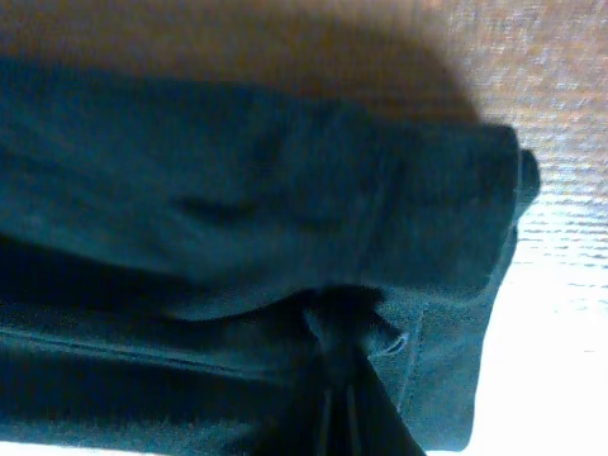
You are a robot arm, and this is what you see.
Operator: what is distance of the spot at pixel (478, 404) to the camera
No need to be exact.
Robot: Approximately 13 cm
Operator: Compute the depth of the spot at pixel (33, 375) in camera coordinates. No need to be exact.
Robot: Approximately 14 cm
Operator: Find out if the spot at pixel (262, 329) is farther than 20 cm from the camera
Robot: No
